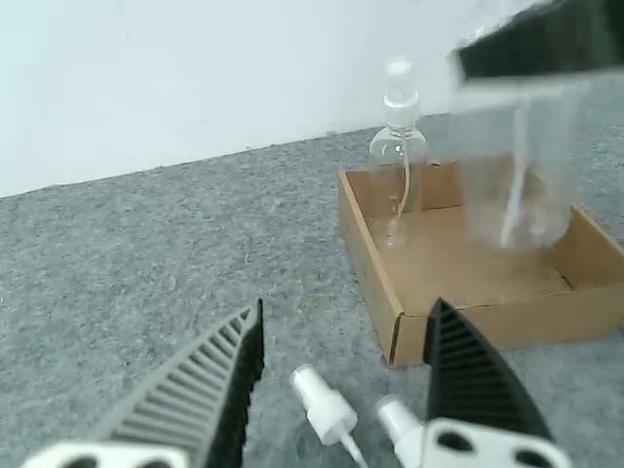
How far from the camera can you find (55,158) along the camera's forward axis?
1.354 ft

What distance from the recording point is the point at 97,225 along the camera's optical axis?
1.169ft

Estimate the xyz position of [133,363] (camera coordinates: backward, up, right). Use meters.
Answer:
(-0.260, -0.073, -0.105)

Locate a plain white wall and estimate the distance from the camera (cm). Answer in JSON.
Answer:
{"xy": [175, 78], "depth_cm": 40.8}

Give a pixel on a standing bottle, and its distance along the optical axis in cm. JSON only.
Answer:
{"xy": [399, 145], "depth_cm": 29.4}

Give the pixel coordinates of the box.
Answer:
(391,282)

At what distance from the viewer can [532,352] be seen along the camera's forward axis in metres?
0.253

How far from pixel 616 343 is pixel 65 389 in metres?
0.316

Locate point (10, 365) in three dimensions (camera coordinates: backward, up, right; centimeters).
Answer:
(-26.4, -7.6, -18.1)

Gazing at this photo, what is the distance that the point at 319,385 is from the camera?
0.230 metres

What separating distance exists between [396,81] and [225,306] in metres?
0.176

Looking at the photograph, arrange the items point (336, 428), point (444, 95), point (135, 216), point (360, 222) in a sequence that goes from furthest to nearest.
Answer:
point (444, 95), point (135, 216), point (360, 222), point (336, 428)

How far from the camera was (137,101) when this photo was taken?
1.337 feet

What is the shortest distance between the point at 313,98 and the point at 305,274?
0.772 ft

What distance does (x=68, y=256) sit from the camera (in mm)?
332

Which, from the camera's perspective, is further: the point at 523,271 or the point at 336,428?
the point at 523,271

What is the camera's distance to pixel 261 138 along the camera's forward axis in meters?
0.467

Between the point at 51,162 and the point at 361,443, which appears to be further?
the point at 51,162

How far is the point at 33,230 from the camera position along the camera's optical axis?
0.358 m

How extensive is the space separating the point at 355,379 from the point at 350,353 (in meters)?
0.016
